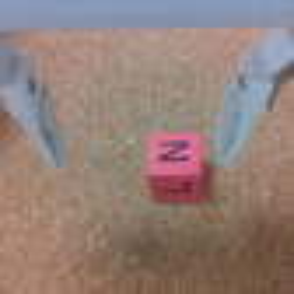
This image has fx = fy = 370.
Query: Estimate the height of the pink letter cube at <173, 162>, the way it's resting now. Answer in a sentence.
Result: It's 35 millimetres tall.
